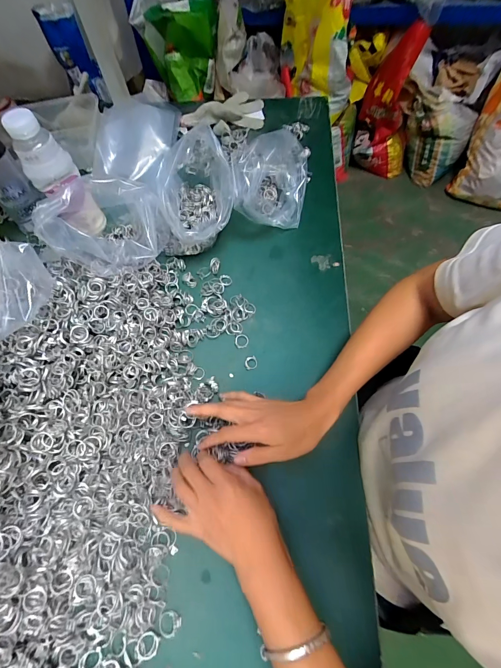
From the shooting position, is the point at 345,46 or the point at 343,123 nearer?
the point at 345,46

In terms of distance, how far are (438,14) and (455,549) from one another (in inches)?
71.37

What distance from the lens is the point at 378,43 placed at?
1417 mm

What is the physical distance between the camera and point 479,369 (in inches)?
8.88

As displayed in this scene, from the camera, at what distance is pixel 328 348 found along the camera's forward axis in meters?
0.45

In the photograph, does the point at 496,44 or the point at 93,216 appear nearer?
the point at 93,216

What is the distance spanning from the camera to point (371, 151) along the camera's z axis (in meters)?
1.60

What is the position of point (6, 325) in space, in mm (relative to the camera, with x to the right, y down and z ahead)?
(-265, -10, 346)

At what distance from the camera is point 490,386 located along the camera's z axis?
21.6 cm

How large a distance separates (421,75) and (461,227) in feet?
2.42

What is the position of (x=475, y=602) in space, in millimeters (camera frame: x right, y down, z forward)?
(132, 157, 186)

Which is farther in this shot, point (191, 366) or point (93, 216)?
point (93, 216)

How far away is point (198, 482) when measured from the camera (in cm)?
32.4

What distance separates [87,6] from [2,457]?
2.389 ft

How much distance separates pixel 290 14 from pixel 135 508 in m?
1.72

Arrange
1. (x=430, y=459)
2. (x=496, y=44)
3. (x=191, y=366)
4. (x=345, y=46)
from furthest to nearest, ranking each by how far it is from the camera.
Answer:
(x=496, y=44) → (x=345, y=46) → (x=191, y=366) → (x=430, y=459)

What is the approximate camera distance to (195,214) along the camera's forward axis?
53.3 centimetres

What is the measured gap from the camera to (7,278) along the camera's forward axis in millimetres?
400

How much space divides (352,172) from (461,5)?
0.67 metres

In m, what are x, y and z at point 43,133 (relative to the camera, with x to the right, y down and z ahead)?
(-0.291, -0.283, 0.448)

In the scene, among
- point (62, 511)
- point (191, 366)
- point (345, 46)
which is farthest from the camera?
point (345, 46)

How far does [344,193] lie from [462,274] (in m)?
1.42

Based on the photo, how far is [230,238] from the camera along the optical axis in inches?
21.80
